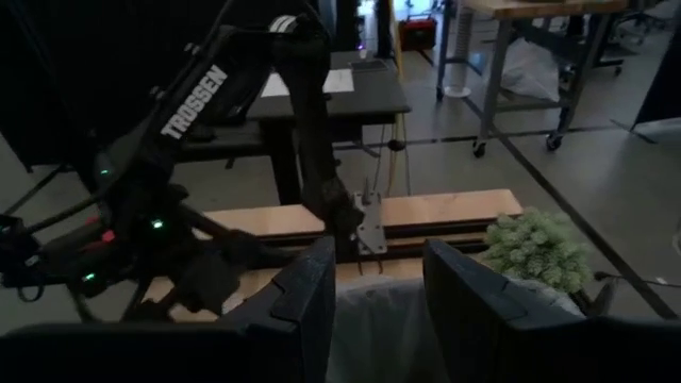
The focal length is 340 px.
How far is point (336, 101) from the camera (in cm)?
93.7
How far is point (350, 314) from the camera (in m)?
0.240
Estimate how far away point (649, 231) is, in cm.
174.1
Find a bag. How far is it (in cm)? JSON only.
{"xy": [530, 67], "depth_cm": 219.8}
